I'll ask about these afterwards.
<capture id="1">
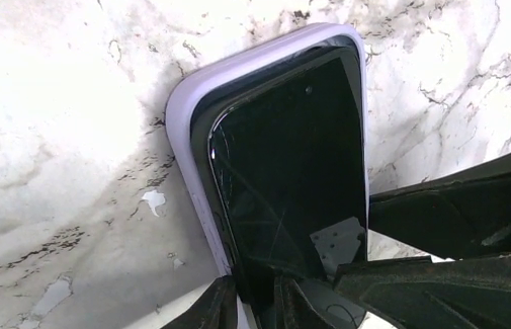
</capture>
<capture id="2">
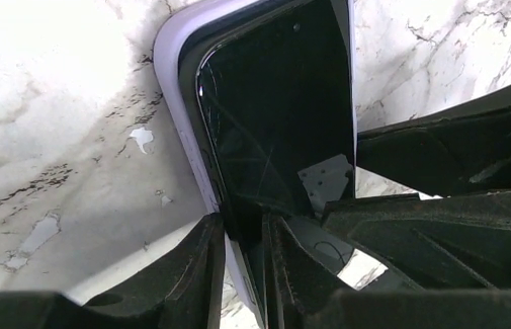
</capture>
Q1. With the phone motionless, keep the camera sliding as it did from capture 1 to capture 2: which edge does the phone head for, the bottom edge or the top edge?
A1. the top edge

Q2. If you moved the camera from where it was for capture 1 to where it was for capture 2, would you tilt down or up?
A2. down

